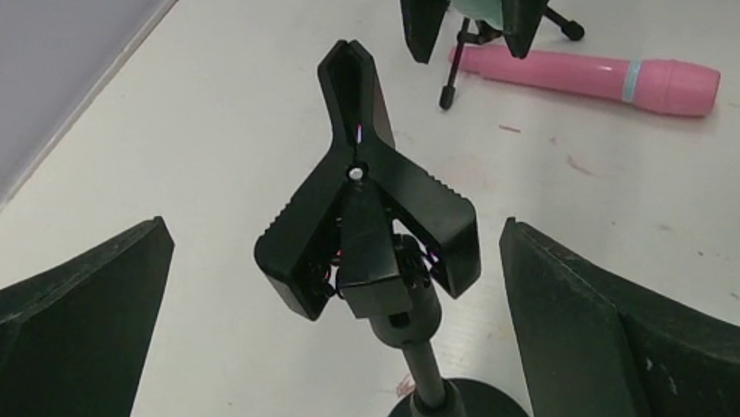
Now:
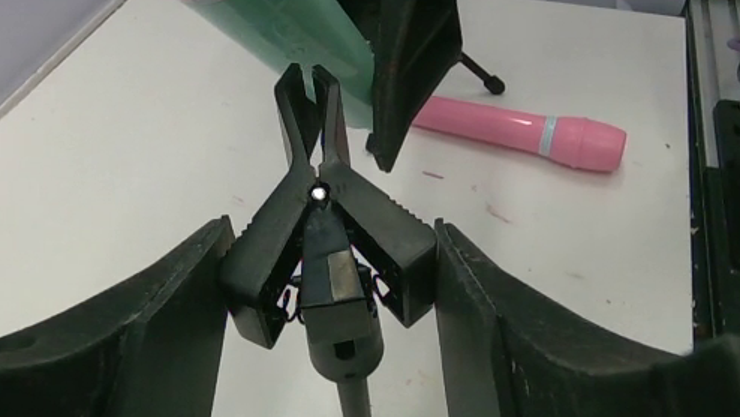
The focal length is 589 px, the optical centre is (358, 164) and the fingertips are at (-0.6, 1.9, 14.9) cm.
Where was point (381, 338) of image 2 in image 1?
[439, 304]
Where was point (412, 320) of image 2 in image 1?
[459, 291]
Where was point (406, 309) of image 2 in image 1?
[451, 281]
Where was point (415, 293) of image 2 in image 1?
[459, 266]
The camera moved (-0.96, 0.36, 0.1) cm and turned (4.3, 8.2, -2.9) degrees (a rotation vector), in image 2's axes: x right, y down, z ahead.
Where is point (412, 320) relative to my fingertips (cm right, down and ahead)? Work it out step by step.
Same point in image 1: (459, 291)
Lens distortion: small
Without the rotation = (459, 291) rotated by (-4.3, -8.2, 2.9) degrees = (367, 339)
Shift in x = 367 − 412 = -45 px
Pixels from centre = 367 − 358 = 9 px
Depth = (focal length × move right − pixels from centre × move ahead) ÷ shift = (589 × (-0.96) − 9 × 0.1) ÷ (-45) = (-565.44 − 0.9) ÷ (-45) = -566.34 ÷ (-45) = 12.6 cm
Right of the camera = (x − centre x) × depth ÷ focal length = (412 − 358) × 12.6 ÷ 589 = 1.2 cm
Down from the camera = (y − centre y) × depth ÷ focal length = (320 − 164) × 12.6 ÷ 589 = 3.3 cm
Offset = (right, down, depth) − fingertips = (1.2, 3.3, 12.6) − (-0.6, 1.9, 14.9) = (1.8, 1.4, -2.3) cm
Between the fingers? maybe
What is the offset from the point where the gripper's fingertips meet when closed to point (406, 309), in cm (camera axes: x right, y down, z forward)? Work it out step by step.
Same point in image 1: (451, 281)
Lens distortion: small
Without the rotation = (451, 281) rotated by (-4.3, -8.2, 2.9) degrees = (360, 329)
Shift in x = 360 − 406 = -46 px
Pixels from centre = 360 − 358 = 2 px
Depth = (focal length × move right − pixels from centre × move ahead) ÷ shift = (589 × (-0.96) − 2 × 0.1) ÷ (-46) = (-565.44 − 0.2) ÷ (-46) = -565.64 ÷ (-46) = 12.3 cm
Right of the camera = (x − centre x) × depth ÷ focal length = (406 − 358) × 12.3 ÷ 589 = 1.0 cm
Down from the camera = (y − centre y) × depth ÷ focal length = (309 − 164) × 12.3 ÷ 589 = 3.0 cm
Offset = (right, down, depth) − fingertips = (1.0, 3.0, 12.3) − (-0.6, 1.9, 14.9) = (1.6, 1.1, -2.6) cm
Between the fingers? maybe
